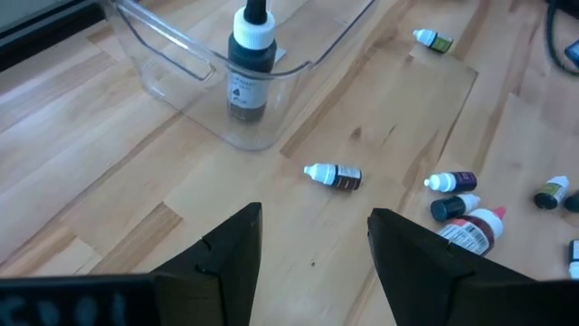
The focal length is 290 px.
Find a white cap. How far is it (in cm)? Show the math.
Location: (254, 36)
Opposite edges: (233, 26), (274, 33)
Size in pixels = √((274 − 233)² + (33 − 26)²) = 42 px
Actual size ≈ 2.8 cm
Depth = focal length × actual size ÷ size in pixels = 290 × 2.8 ÷ 42 = 19.3 cm
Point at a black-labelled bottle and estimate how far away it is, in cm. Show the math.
Location: (340, 177)
Opposite edges: (304, 171), (360, 180)
Size in pixels = √((360 − 304)² + (180 − 171)²) = 57 px
Actual size ≈ 4.8 cm
Depth = focal length × actual size ÷ size in pixels = 290 × 4.8 ÷ 57 = 24.4 cm
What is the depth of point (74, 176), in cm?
22.3
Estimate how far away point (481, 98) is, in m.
0.354
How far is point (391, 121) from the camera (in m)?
0.309
